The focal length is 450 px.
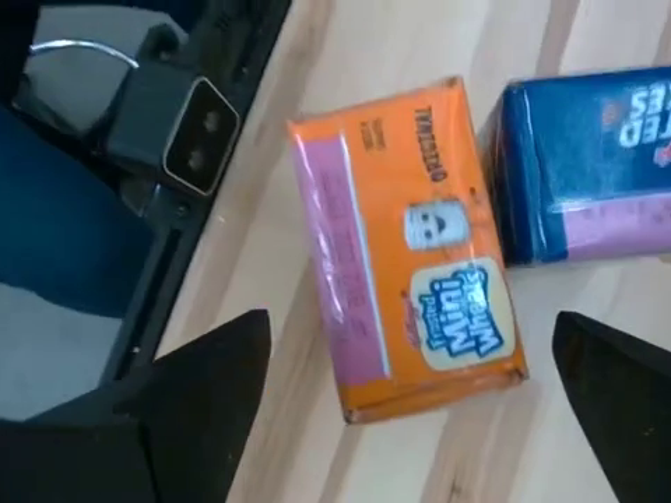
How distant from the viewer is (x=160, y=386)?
6.9 cm

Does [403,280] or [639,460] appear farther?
[403,280]

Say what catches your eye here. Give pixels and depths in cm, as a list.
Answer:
- blue box (660, 154): 9.2 cm
- orange box (408, 322): 9.5 cm

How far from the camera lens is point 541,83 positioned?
0.098m

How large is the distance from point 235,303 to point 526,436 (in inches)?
5.90

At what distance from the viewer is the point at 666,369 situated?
6.9 centimetres

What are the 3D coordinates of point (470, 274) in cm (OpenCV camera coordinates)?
(2.9, 0.5, 9.5)

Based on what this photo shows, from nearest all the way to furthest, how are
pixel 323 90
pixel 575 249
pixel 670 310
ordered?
pixel 575 249
pixel 670 310
pixel 323 90

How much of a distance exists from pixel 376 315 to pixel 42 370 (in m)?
0.861

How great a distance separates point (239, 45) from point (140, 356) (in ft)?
0.539

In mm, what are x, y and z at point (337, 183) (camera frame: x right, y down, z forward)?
(1, -15, 102)

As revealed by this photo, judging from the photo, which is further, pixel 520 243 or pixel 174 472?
pixel 520 243

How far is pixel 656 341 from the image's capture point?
0.196 m

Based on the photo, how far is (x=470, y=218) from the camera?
0.316 feet

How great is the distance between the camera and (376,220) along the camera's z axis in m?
0.099

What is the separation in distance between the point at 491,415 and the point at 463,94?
0.156 meters

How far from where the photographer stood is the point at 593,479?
192 mm

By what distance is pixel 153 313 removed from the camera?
0.228 m
